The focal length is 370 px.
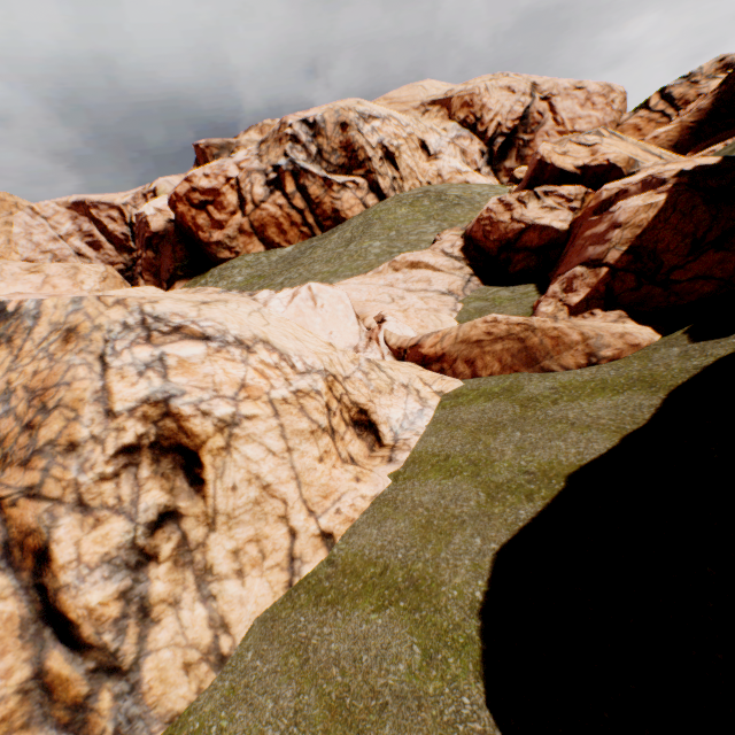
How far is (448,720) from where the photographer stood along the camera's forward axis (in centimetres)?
434

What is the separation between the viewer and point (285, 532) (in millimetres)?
7242

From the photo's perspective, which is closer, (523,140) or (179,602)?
(179,602)

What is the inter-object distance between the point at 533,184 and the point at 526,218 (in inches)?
132

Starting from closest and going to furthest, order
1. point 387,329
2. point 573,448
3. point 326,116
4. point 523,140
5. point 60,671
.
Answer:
point 60,671 < point 573,448 < point 387,329 < point 326,116 < point 523,140

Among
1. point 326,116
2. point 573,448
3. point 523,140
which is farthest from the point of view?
point 523,140

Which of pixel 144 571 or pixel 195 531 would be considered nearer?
pixel 144 571

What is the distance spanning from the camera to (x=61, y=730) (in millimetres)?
5105

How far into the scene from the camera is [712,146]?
86.2 ft

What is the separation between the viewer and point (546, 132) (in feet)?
187

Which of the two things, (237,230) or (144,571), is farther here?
(237,230)

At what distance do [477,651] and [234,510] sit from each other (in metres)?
4.55

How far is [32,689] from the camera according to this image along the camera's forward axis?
5125mm

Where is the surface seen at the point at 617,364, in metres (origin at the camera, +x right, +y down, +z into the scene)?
(6.35, -0.07, 9.34)

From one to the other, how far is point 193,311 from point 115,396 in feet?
7.91

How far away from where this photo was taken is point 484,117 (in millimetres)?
54656

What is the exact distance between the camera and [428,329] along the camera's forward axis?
16.1 metres

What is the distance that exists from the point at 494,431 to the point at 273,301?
9567 millimetres

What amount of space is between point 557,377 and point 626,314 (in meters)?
3.54

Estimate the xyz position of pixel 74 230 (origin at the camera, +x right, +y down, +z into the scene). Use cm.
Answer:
(-4943, -2312, 6191)

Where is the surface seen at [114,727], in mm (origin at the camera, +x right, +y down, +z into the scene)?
(-3685, 5239, 5348)

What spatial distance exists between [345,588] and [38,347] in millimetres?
7306

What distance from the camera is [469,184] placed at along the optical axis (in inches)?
1927
